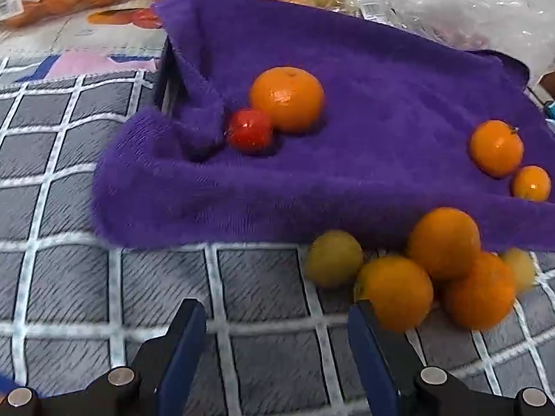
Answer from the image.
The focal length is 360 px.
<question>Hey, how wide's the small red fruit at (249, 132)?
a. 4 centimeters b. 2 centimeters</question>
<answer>b</answer>
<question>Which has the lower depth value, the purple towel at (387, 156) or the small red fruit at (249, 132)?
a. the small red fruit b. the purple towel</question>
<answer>a</answer>
